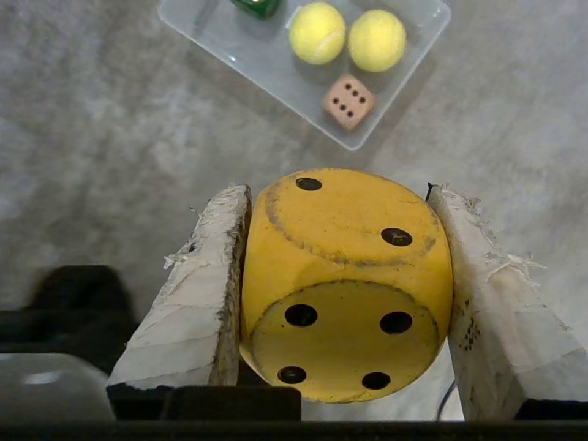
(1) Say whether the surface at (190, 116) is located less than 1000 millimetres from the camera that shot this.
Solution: Yep.
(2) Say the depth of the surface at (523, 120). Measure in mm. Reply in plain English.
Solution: The depth at the surface at (523, 120) is 486 millimetres.
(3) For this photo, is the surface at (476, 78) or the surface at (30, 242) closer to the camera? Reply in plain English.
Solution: The surface at (476, 78) and the surface at (30, 242) differ in depth, and the closer of them is the surface at (476, 78).
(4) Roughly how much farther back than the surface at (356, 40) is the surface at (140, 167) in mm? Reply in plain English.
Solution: Along the depth axis, the surface at (140, 167) lies beyond the surface at (356, 40) by 107 millimetres.
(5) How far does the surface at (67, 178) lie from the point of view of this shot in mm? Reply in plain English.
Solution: The distance from the camera to the surface at (67, 178) is 555 millimetres.
